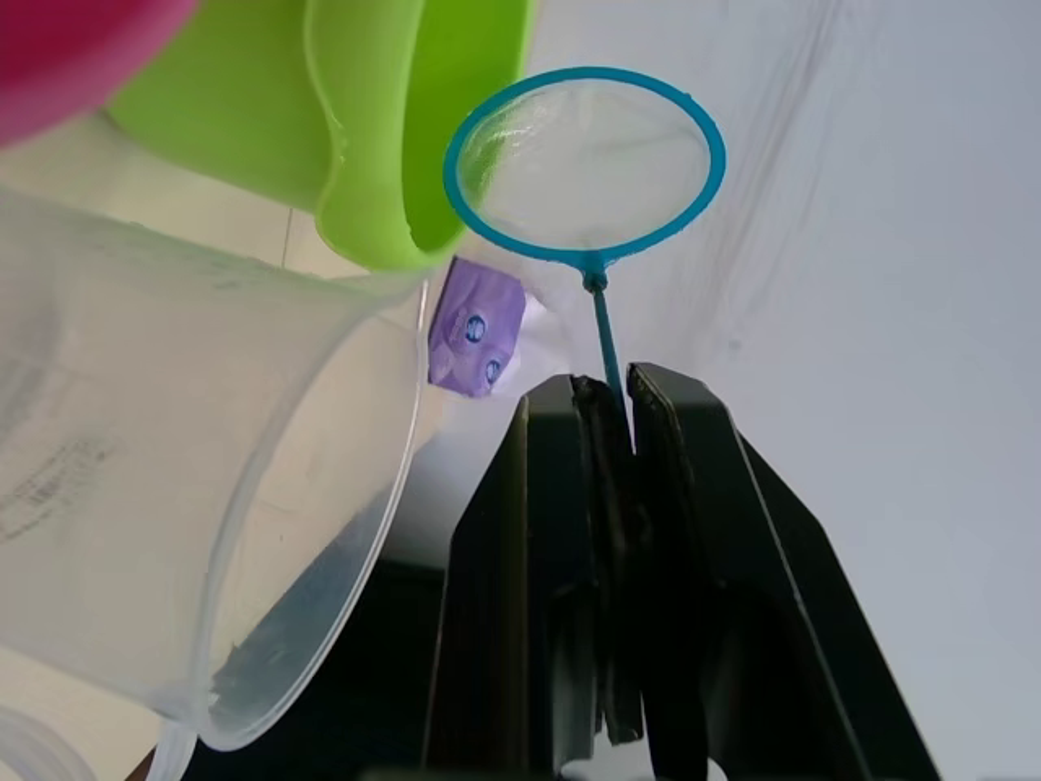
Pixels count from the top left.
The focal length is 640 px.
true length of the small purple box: 11.9 centimetres
